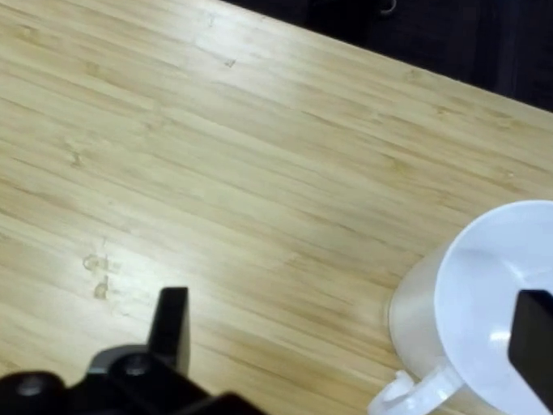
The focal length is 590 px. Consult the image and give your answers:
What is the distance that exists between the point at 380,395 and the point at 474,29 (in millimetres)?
1055

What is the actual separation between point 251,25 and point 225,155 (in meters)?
0.07

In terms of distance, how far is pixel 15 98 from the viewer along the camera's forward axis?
0.30 metres

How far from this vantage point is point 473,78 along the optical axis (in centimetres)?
112.2

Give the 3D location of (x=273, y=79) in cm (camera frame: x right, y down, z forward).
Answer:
(-0.2, -6.5, 30.4)

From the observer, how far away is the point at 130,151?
0.29m

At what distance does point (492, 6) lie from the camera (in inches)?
45.52

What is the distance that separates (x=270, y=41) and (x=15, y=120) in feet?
0.45

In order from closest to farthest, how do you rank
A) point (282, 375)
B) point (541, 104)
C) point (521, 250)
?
point (521, 250)
point (282, 375)
point (541, 104)

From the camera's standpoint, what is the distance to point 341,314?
27.6 centimetres

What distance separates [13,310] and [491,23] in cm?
109.0

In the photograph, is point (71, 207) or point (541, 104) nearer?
point (71, 207)

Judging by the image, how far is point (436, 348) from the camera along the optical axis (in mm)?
203

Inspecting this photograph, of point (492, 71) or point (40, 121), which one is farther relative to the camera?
point (492, 71)

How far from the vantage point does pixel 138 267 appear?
28.0cm

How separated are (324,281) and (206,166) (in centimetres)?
8.0

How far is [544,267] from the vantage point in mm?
218

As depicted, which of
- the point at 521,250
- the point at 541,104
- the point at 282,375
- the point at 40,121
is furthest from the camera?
the point at 541,104

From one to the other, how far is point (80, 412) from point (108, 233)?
7.26 inches

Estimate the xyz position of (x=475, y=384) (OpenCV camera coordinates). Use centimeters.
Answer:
(6.5, 5.8, 19.5)

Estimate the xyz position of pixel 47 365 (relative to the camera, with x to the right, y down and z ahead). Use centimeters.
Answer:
(-10.7, 7.4, 26.9)

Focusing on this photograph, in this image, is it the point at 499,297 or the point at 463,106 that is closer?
the point at 499,297

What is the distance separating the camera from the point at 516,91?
1.12 m
